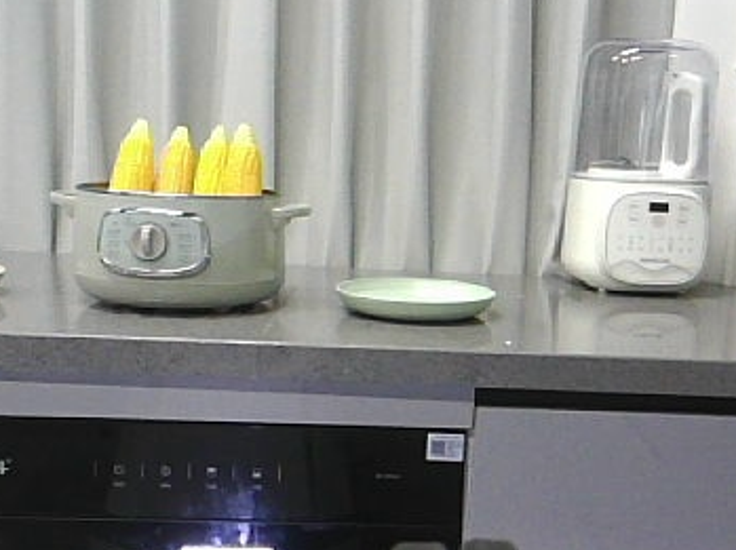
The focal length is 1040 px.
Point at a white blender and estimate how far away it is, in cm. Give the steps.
Position in the image: (637, 192)
Edge pixels: (631, 289), (646, 40)
Apparent size = sqrt((646 - 631)^2 + (289 - 40)^2) = 249 px
True size ≈ 35.9 cm
Distance from the camera = focal length * true size / apparent size = 1040 * 35.9 / 249 = 149.9 cm
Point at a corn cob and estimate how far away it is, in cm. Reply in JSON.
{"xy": [131, 175], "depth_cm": 126.8}
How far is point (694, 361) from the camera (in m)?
1.090
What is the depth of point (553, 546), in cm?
113.7
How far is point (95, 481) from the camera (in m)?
1.094
